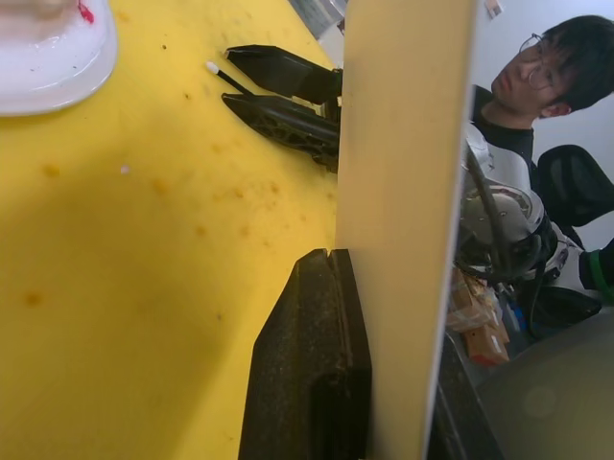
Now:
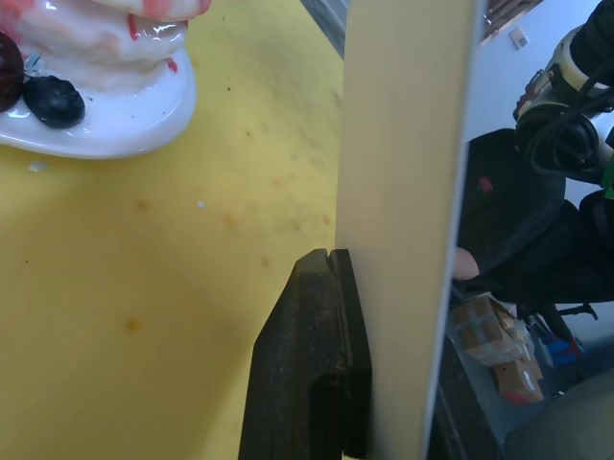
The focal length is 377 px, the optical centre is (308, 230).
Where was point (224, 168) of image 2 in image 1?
[155, 131]
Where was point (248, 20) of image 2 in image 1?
out of view
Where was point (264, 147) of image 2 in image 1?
[204, 110]
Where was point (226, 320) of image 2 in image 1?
[150, 293]
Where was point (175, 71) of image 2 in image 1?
[90, 21]
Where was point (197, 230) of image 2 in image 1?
[118, 198]
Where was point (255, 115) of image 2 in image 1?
[195, 76]
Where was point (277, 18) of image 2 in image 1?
out of view
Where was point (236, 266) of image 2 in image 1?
[165, 236]
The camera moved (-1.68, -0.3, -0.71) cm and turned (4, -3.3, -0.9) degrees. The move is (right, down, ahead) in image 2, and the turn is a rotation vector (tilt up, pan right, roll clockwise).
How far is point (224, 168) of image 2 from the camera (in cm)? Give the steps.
Match in image 1: (155, 131)
Lens distortion: small
Corrected for the turn = (155, 131) rotated by (-4, 3.3, 0.9) degrees = (183, 158)
Parallax in x = 183 - 224 = -41 px
Pixels from centre = 183 - 308 = -125 px
Depth = (focal length * move right - pixels from centre * move ahead) / parallax = (377 * (-1.68) - (-125) * (-0.71)) / (-41) = (-633.36 - 88.75) / (-41) = -722.11 / (-41) = 17.6 cm
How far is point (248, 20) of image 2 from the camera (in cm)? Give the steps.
Match in image 1: out of view, so can't triangulate
Estimated depth ≈ 26.3 cm
